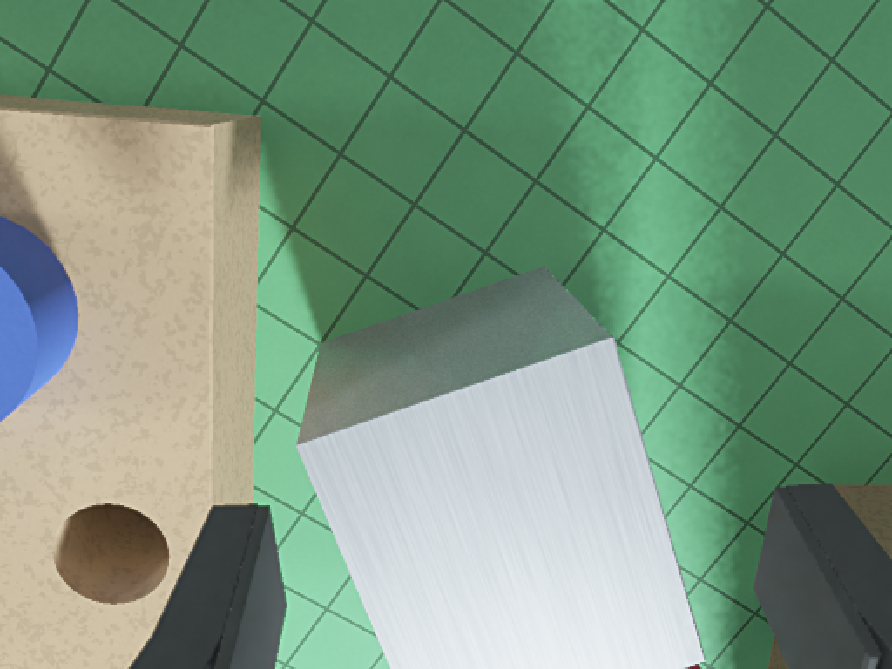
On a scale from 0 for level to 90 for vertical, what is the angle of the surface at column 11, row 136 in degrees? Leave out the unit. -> 0
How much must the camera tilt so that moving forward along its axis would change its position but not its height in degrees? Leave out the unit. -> 73
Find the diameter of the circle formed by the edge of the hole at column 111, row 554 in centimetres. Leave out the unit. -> 2.1
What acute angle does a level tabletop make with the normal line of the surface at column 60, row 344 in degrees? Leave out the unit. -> 0
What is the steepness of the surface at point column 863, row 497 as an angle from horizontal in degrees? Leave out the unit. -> 90
